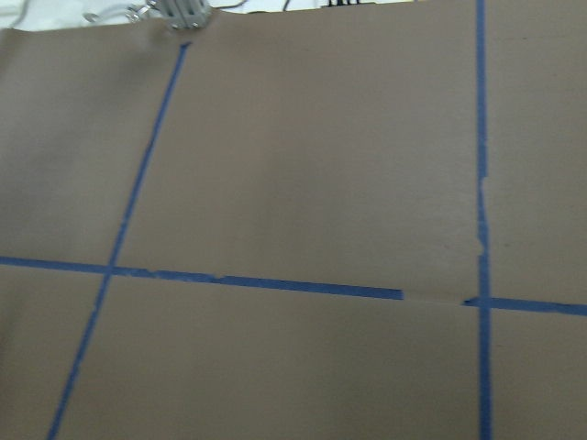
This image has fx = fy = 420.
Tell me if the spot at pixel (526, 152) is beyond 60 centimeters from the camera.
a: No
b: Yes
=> a: No
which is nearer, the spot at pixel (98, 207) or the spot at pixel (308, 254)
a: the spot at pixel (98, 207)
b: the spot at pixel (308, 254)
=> b: the spot at pixel (308, 254)
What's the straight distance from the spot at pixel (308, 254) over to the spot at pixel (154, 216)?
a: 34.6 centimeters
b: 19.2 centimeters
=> b: 19.2 centimeters
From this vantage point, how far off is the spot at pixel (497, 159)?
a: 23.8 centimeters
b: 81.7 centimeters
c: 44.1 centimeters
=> c: 44.1 centimeters
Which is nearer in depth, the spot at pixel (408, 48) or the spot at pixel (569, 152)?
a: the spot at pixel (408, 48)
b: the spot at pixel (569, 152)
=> b: the spot at pixel (569, 152)
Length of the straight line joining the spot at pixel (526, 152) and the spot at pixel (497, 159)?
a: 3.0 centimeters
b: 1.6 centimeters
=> a: 3.0 centimeters
